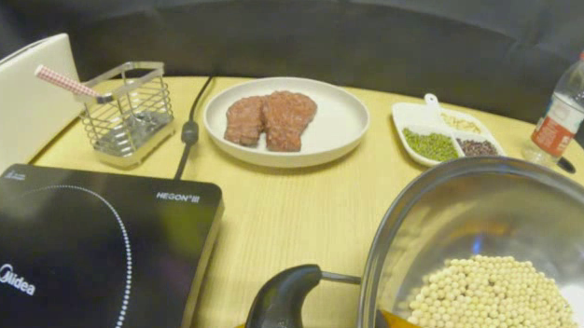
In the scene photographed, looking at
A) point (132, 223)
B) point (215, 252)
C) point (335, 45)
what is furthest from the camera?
point (335, 45)

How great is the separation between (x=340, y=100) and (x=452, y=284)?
0.31 meters

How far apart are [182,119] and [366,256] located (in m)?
0.31

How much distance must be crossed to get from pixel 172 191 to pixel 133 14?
17.49 inches

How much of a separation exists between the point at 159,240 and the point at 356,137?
0.747 ft

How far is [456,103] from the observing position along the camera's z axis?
478 millimetres

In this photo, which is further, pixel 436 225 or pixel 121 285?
pixel 436 225

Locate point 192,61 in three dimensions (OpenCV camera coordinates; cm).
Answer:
(-17.9, -21.1, 48.6)

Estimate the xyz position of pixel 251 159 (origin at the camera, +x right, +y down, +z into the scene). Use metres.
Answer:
(-0.041, -0.005, 0.299)

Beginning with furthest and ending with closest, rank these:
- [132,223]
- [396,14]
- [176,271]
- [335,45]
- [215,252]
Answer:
[335,45]
[396,14]
[215,252]
[132,223]
[176,271]

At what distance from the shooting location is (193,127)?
31.1 cm

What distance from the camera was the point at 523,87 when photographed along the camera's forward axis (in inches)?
16.67

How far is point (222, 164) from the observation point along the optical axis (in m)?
0.32

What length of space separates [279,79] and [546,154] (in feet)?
1.39

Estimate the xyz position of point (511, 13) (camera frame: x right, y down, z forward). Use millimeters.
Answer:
(360, -307, 342)

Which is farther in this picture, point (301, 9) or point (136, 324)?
point (301, 9)

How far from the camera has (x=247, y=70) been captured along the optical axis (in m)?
0.49

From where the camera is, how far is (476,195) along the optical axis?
7.39 inches

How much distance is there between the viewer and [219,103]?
38.7 centimetres

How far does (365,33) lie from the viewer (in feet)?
1.38

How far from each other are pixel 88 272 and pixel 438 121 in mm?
450

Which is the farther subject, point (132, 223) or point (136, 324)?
point (132, 223)

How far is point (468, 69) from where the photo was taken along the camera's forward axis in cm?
42.7
